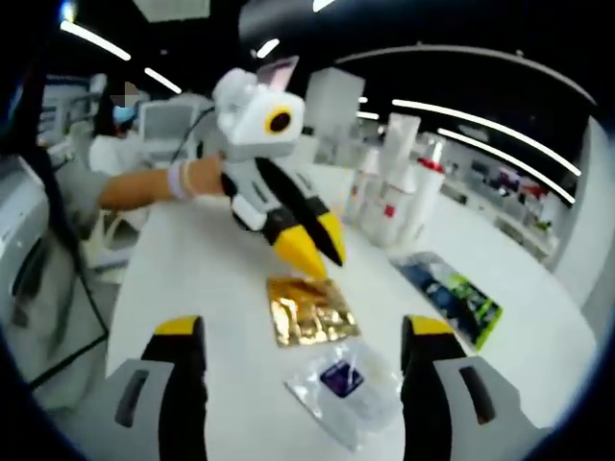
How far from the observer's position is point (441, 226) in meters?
0.41

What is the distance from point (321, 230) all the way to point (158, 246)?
169 mm

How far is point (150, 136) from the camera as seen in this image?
104.5 cm

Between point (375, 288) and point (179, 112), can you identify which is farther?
point (179, 112)

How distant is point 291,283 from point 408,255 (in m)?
0.17

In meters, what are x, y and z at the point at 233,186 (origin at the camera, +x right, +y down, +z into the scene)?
(-0.061, -0.037, 0.165)

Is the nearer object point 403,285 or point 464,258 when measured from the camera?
point 403,285

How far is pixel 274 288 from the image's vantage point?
165mm

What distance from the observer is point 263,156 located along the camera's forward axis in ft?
0.60

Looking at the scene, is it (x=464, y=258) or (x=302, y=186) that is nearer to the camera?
(x=302, y=186)

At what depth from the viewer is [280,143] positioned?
180 mm

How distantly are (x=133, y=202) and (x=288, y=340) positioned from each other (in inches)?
12.72

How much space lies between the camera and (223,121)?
5.98 inches

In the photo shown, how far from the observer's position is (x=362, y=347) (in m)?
0.13

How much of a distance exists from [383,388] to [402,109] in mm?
5379

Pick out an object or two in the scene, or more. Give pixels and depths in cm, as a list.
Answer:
- gold foil sachet (309,309): 15.1 cm

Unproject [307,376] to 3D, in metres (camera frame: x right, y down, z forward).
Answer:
(0.001, 0.090, 0.102)

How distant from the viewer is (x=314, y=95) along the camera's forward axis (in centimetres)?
407.7
